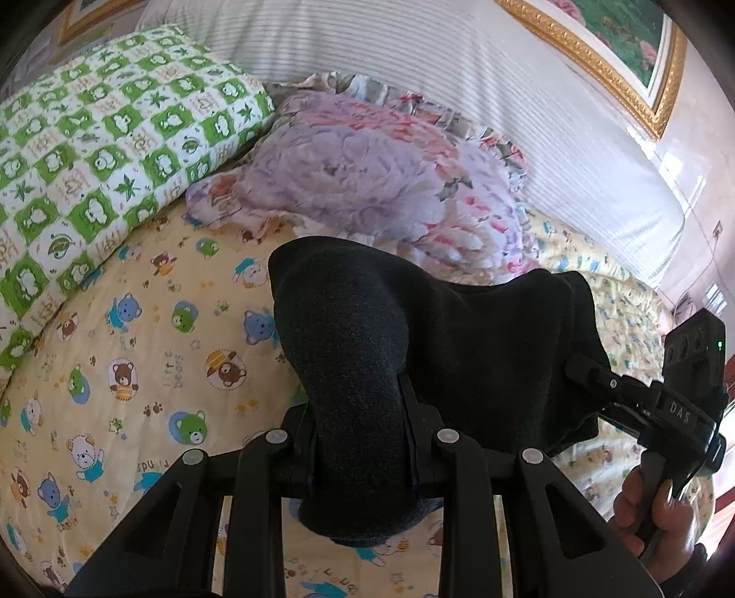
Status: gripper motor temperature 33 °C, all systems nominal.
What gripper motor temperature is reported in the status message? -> The reported gripper motor temperature is 33 °C.
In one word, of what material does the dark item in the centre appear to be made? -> Fabric
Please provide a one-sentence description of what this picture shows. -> A dark garment is held by grippers above a bed with a cartoon-animal-print sheet, a green and white patterned pillow and a floral pillow.
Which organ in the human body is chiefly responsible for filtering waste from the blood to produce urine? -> The kidney filters waste from the blood to produce urine.
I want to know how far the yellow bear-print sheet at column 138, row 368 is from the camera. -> 15.5 cm.
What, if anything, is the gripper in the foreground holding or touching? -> A dark piece of clothing
